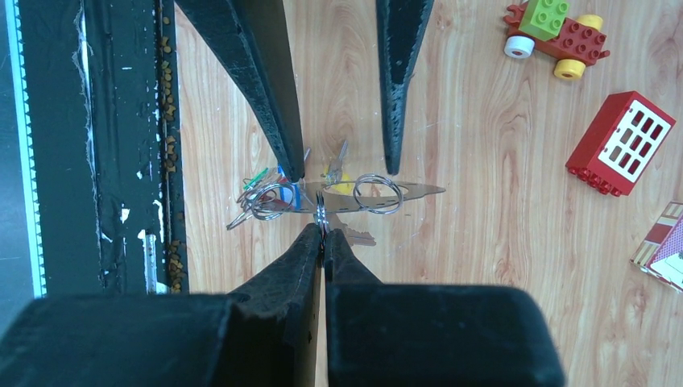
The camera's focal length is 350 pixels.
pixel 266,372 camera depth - 54 mm
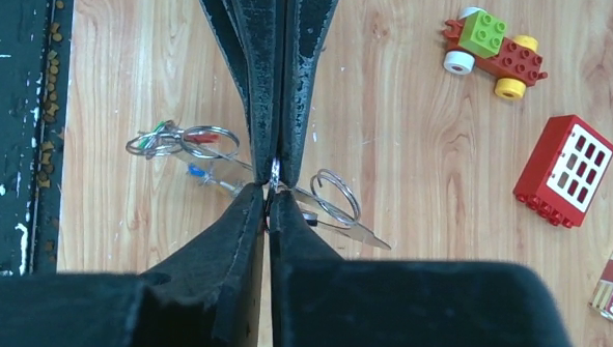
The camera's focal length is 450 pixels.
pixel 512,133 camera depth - 474 mm
